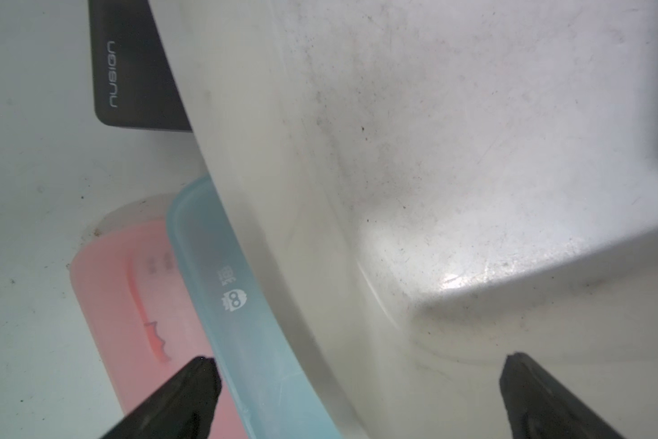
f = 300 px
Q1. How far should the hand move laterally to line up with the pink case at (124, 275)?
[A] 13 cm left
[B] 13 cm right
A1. A

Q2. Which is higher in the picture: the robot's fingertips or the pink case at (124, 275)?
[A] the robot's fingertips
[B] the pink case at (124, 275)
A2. B

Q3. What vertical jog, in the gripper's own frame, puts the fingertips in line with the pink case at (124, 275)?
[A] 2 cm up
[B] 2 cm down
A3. B

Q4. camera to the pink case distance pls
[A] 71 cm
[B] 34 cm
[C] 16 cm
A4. C

